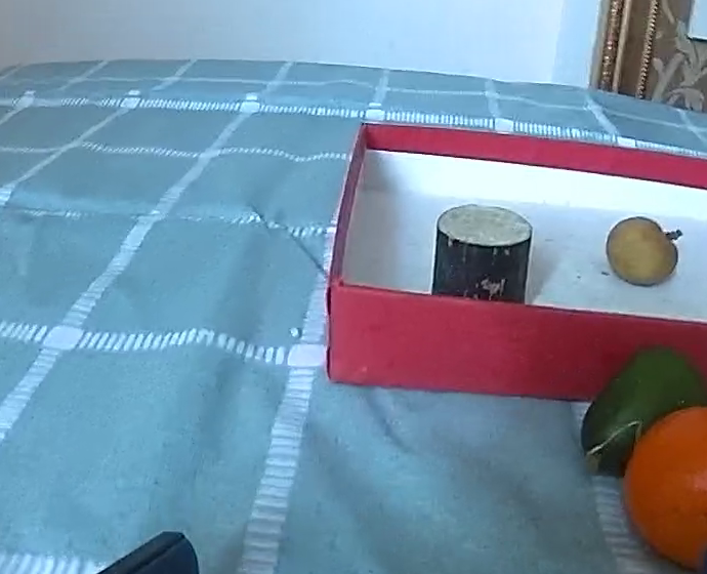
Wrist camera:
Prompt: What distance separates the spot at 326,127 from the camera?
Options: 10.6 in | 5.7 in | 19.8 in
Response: 19.8 in

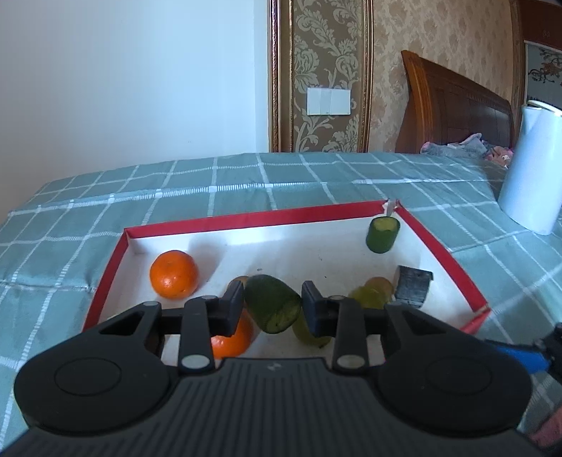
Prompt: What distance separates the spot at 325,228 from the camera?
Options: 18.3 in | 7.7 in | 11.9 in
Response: 11.9 in

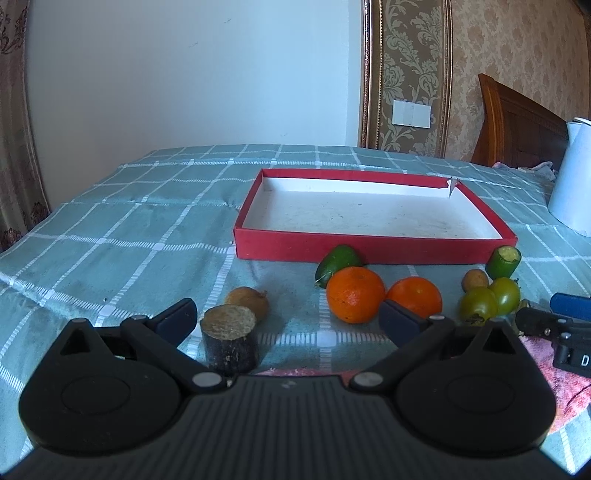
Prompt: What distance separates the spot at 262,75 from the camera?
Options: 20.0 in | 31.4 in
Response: 31.4 in

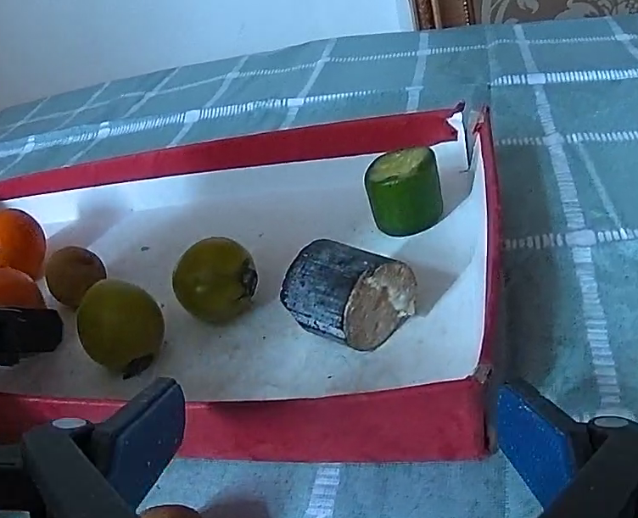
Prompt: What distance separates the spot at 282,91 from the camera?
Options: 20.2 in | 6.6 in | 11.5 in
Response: 20.2 in

